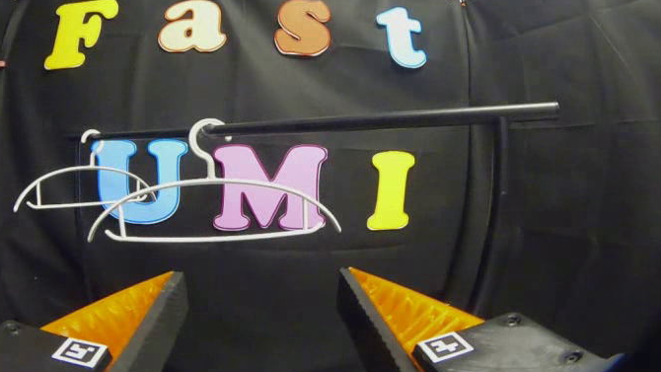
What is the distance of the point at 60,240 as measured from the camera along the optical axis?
0.730 m

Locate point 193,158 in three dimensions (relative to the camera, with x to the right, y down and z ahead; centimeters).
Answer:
(-40.6, -8.6, 87.8)

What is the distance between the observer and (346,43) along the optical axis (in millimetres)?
999

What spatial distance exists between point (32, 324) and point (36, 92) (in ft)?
3.290

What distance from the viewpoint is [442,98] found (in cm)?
111.7

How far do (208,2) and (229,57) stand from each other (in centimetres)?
26.3

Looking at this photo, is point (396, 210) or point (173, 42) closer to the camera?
point (173, 42)

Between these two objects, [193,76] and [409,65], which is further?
[409,65]

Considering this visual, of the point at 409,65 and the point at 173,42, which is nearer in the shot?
the point at 173,42

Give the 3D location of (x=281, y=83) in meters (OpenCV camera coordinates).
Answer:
(-0.149, -0.370, 0.949)

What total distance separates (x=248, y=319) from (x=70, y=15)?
1.385 meters

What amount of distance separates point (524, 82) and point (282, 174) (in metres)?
0.971

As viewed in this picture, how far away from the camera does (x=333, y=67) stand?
3.260ft

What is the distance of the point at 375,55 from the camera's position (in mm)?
1030

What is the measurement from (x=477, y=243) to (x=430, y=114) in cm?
101.6

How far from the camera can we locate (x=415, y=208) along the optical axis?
1096 mm

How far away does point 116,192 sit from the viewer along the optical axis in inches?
31.69

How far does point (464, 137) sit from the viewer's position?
3.760ft

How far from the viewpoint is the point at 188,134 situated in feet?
1.395

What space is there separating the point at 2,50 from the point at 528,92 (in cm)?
198.5

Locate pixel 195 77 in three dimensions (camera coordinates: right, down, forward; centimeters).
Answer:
(-41.7, -38.3, 87.0)
